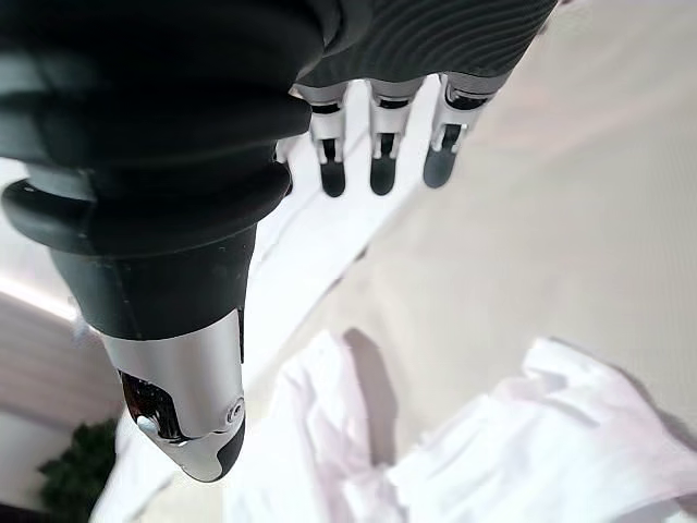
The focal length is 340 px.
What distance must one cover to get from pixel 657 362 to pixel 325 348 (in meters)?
0.283

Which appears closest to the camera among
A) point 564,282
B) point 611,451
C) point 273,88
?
point 273,88

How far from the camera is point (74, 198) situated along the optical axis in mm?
47

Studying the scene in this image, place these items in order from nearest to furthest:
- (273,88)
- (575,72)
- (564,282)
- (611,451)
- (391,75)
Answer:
(273,88) < (391,75) < (611,451) < (564,282) < (575,72)

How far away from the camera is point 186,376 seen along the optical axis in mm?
66

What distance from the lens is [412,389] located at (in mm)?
316

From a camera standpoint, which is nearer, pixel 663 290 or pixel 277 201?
pixel 277 201

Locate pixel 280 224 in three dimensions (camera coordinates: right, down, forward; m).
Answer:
(-0.127, -0.131, 0.844)

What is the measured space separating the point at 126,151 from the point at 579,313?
287 mm

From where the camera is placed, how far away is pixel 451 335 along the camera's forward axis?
314 mm

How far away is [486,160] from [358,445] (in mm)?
333

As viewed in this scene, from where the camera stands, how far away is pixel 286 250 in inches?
28.47

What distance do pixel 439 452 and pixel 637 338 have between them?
144 mm

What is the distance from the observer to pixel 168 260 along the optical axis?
5.4cm

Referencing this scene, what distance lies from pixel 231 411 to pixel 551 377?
213 millimetres

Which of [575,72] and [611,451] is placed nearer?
[611,451]

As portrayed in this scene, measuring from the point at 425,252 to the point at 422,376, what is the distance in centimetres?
14.5

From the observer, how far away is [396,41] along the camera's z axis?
0.094m

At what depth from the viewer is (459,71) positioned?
0.108 meters

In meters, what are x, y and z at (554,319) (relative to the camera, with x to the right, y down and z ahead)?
(0.164, 0.031, 0.254)

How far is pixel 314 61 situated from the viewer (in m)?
0.065

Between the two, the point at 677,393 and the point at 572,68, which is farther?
the point at 572,68

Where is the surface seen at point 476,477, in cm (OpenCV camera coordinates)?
(9.0, 12.4, 21.4)
